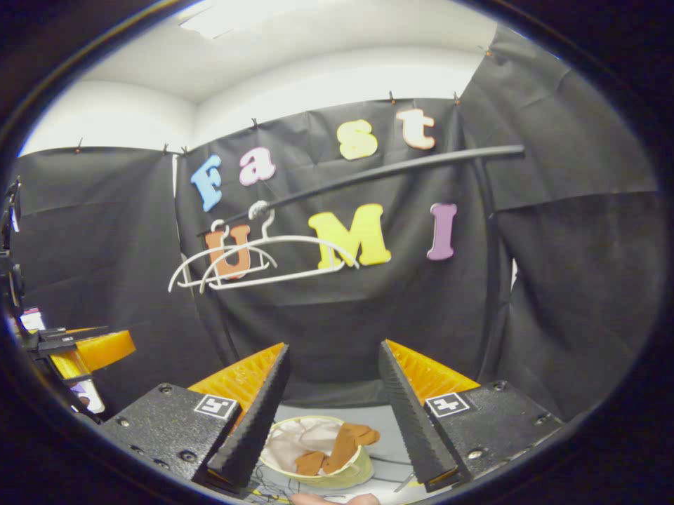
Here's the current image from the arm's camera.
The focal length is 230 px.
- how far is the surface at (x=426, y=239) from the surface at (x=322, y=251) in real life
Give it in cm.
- 48.0 cm.
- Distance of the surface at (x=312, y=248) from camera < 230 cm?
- Yes.
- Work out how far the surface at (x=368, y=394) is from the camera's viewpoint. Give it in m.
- 1.065 m.
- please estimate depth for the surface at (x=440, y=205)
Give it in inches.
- 37.7 in.
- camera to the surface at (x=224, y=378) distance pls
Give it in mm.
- 87 mm.
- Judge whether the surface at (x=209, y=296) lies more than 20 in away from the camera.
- Yes.
